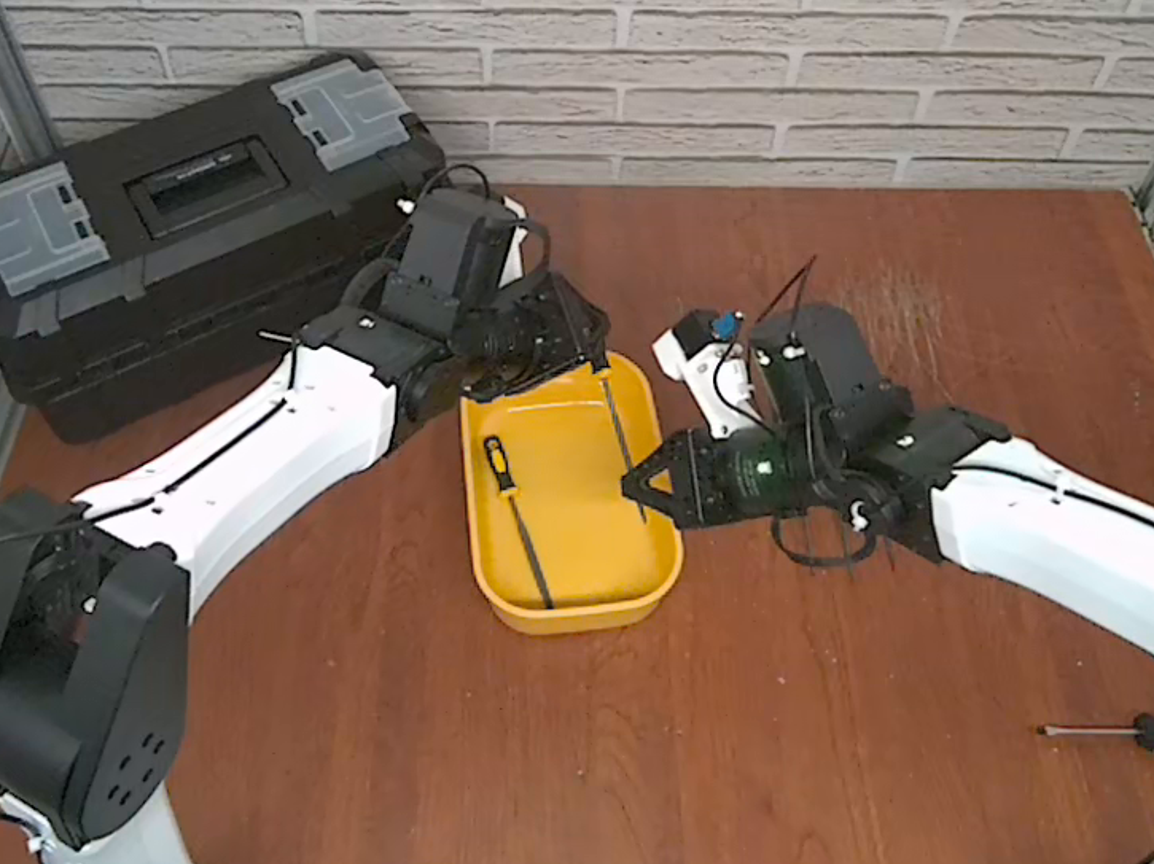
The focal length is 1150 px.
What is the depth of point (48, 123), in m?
1.198
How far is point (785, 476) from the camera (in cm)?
73.3
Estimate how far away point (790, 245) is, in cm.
119.0
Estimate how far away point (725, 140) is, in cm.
122.6
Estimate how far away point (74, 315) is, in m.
0.915
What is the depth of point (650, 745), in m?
0.871
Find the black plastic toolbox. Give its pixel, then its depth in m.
(163, 271), 0.941 m
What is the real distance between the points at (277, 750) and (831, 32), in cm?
81.0
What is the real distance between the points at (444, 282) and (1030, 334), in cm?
68.0
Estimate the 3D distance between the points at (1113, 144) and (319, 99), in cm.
82.8
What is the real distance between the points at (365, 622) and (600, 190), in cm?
53.0
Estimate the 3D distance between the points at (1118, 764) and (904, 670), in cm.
16.3
